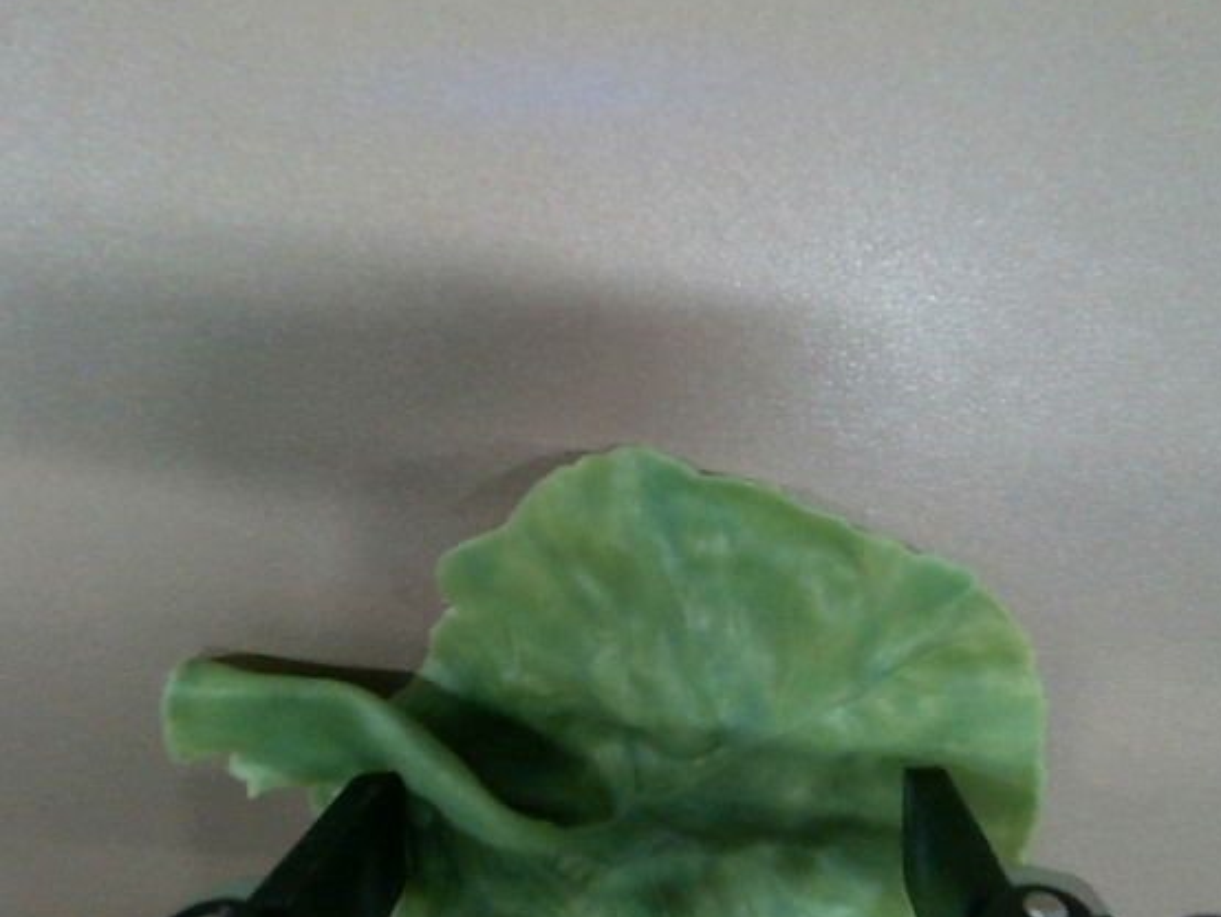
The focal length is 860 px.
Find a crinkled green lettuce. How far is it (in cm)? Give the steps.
Position in the image: (664, 717)
Edge pixels: (166, 723), (1041, 723)
Apparent size = 1041 - 166 = 875 px
True size ≈ 14.2 cm
Depth = focal length × true size / apparent size = 860 × 14.2 / 875 = 14.0 cm
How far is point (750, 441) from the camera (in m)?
0.14
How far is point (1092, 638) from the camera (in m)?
0.14
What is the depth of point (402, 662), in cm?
14.2
